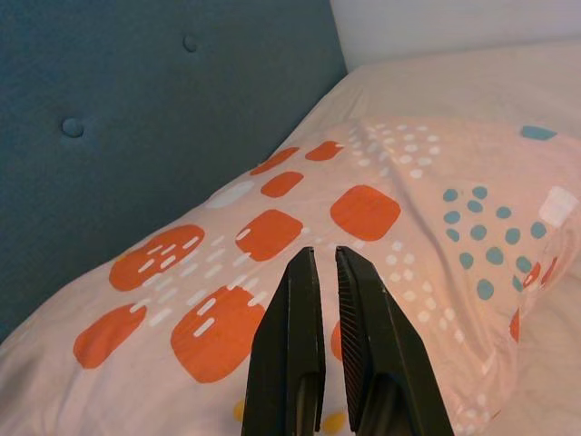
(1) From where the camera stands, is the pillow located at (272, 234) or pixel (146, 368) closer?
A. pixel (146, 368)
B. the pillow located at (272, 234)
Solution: A. pixel (146, 368)
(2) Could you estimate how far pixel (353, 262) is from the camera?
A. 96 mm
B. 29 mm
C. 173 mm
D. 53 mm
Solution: A. 96 mm
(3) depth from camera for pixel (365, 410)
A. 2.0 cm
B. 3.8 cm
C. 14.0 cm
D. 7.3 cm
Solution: D. 7.3 cm
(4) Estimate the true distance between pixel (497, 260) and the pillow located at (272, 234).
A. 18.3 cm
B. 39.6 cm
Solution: A. 18.3 cm
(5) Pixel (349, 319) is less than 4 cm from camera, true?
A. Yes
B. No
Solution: B. No
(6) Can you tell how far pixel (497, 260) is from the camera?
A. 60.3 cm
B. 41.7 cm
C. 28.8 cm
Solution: C. 28.8 cm
